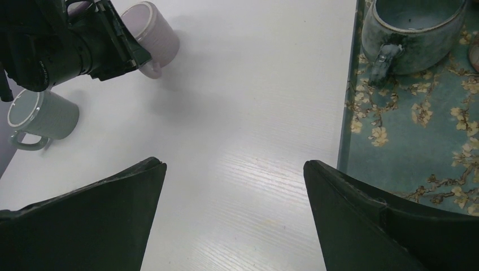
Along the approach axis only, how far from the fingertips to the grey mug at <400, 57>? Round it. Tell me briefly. Looks like 6in.
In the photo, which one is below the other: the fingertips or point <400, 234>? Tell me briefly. Point <400, 234> appears below the fingertips in the photo.
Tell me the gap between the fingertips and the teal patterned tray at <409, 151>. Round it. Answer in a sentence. I'd put it at 10in.
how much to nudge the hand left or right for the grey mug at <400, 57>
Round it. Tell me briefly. About 7in to the right.
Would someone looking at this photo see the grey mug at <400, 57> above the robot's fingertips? Yes.
